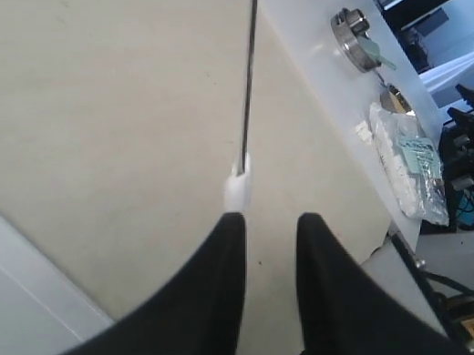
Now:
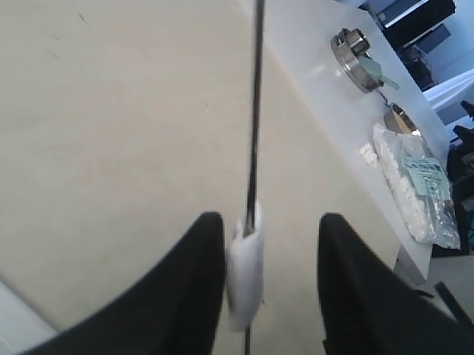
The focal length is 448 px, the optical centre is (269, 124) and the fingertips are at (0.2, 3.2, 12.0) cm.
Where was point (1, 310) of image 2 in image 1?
[18, 257]
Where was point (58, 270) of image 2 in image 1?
[72, 225]
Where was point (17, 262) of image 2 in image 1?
[33, 215]
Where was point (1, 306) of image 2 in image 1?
[18, 254]
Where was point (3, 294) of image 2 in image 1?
[21, 243]
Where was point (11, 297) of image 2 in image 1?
[29, 246]
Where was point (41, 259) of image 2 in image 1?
[55, 214]
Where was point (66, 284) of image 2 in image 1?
[79, 238]
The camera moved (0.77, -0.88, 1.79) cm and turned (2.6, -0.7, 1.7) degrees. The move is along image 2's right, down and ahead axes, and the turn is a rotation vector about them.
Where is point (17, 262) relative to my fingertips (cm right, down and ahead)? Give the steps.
In image 1: (33, 215)
Lens distortion: small
With the camera's turn undone = (33, 215) rotated by (-2.6, 0.7, -1.7) degrees = (41, 243)
Parallax in x = 41 - 17 = 24 px
Pixels from centre = 41 - 269 = -228 px
Depth = (focal length * move right - pixels from centre * move ahead) / parallax = (448 * 0.77 - (-228) * 1.79) / 24 = (344.96 - (-408.12)) / 24 = 753.08 / 24 = 31.4 cm
Right of the camera ~ -17.4 cm
Down from the camera ~ 9.6 cm
Offset = (right, down, depth) - fingertips = (-17.4, 9.6, 31.4) - (0.2, 3.2, 12.0) = (-17.6, 6.4, 19.4) cm
Would closing now pinch that exact spot? no
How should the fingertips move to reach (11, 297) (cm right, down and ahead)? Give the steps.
In image 1: (29, 246)
Lens distortion: small
With the camera's turn undone = (29, 246) rotated by (-2.6, 0.7, -1.7) degrees = (37, 274)
Parallax in x = 37 - 11 = 26 px
Pixels from centre = 37 - 269 = -232 px
Depth = (focal length * move right - pixels from centre * move ahead) / parallax = (448 * 0.77 - (-232) * 1.79) / 26 = (344.96 - (-415.28)) / 26 = 760.24 / 26 = 29.2 cm
Right of the camera ~ -16.6 cm
Down from the camera ~ 11.2 cm
Offset = (right, down, depth) - fingertips = (-16.6, 11.2, 29.2) - (0.2, 3.2, 12.0) = (-16.8, 8.0, 17.2) cm
Would closing now pinch that exact spot? no
